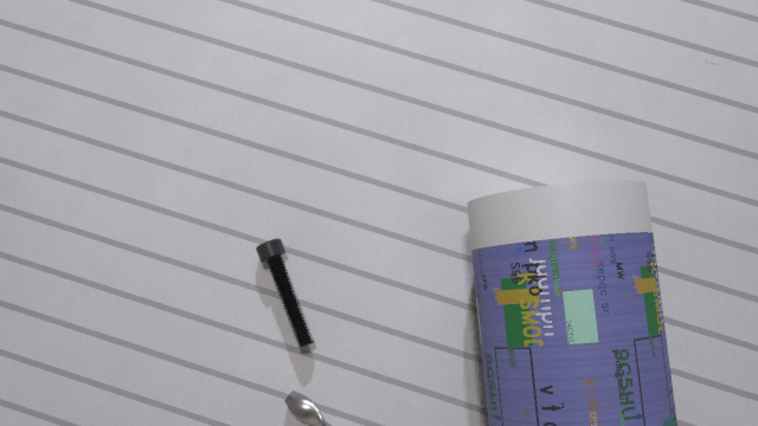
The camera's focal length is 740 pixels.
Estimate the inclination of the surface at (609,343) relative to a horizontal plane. roughly 10°
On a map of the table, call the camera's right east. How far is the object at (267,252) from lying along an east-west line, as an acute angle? roughly 68°
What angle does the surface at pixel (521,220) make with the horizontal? roughly 34°
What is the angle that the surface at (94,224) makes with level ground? roughly 0°
